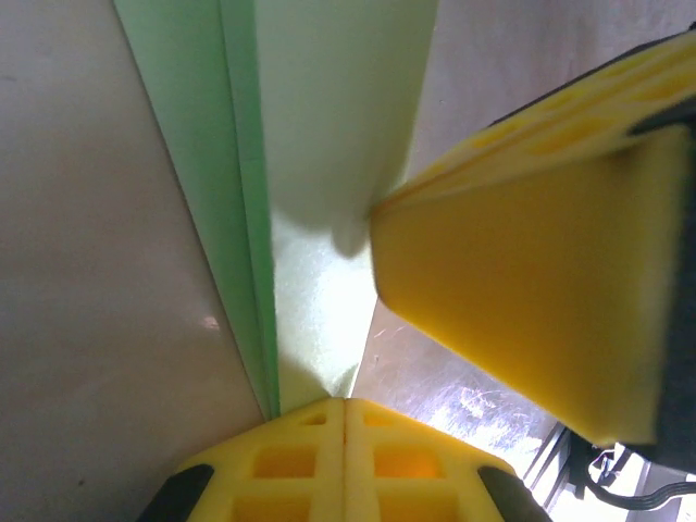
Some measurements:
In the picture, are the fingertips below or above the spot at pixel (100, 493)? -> above
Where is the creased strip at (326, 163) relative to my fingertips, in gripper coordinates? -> 0.4 cm to the left, 5.3 cm up and 1.2 cm forward
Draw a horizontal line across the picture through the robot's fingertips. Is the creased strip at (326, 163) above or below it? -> above
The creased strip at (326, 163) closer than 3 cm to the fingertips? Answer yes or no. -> no
